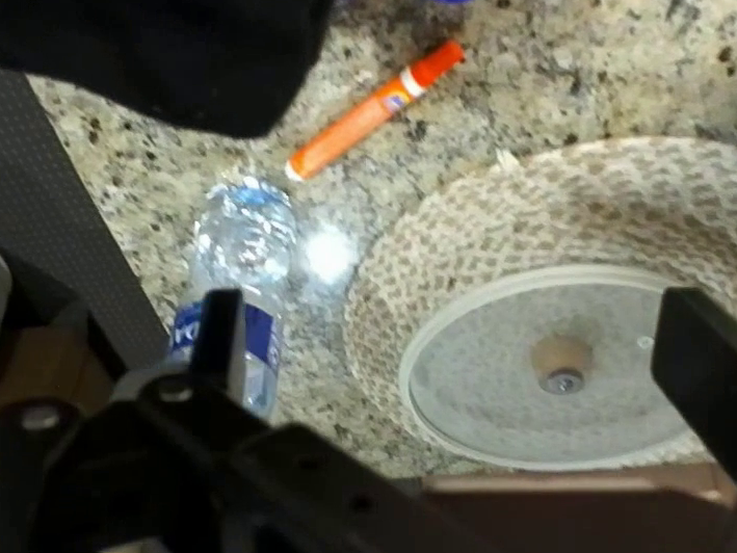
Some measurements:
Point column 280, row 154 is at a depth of 18.8 inches.
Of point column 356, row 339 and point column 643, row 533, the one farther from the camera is point column 356, row 339.
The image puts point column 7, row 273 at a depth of 77.2 inches.
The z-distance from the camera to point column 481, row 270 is 21.4 inches.
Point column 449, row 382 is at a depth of 24.5 inches.
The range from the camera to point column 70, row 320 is 81.6 inches.
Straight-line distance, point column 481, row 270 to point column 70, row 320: 70.3 inches.
